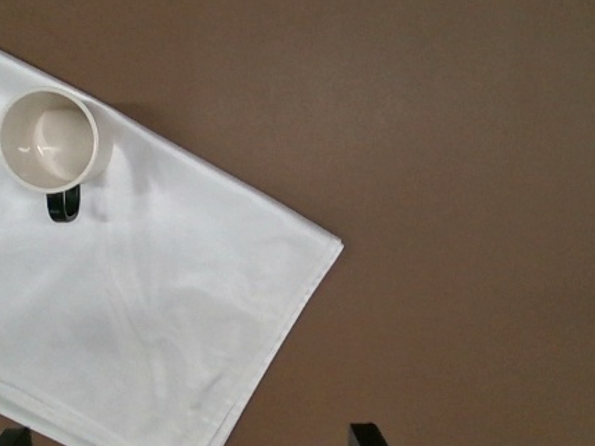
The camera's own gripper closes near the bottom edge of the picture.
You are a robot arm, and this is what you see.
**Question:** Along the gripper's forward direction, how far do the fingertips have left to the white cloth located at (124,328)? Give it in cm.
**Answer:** about 41.8 centimeters

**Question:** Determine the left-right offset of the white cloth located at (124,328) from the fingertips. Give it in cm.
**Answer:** left: 9.9 centimeters

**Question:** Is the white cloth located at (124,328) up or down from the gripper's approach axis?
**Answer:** down

